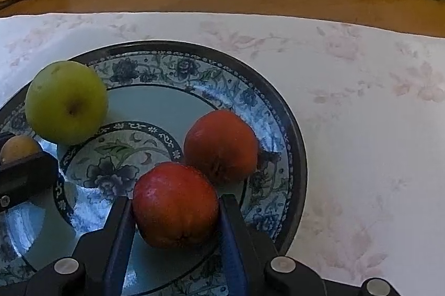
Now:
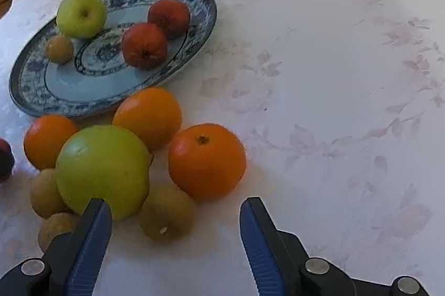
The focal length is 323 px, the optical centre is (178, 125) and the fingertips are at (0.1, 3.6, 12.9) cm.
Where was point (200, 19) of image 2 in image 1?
[271, 158]
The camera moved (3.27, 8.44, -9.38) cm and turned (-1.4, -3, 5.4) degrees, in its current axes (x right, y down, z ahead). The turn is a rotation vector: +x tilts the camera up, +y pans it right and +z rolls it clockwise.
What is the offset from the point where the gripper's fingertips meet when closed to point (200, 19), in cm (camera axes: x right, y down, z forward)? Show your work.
In image 1: (271, 158)
Lens distortion: small
Without the rotation = (271, 158) rotated by (1.4, 3, -5.4) degrees = (292, 141)
Disparity in y = 141 - 19 = 122 px
Pixels from centre = 141 - 125 = 16 px
Depth = (focal length * move down - pixels from centre * move ahead) / disparity = (323 * 8.44 - 16 * (-9.38)) / 122 = (2726.12 - (-150.08)) / 122 = 2876.2 / 122 = 23.6 cm
Right of the camera: about 1.6 cm
Down from the camera: about -8.1 cm
Offset = (right, down, depth) - fingertips = (1.6, -8.1, 23.6) - (0.1, 3.6, 12.9) = (1.5, -11.7, 10.7) cm
Between the fingers? no
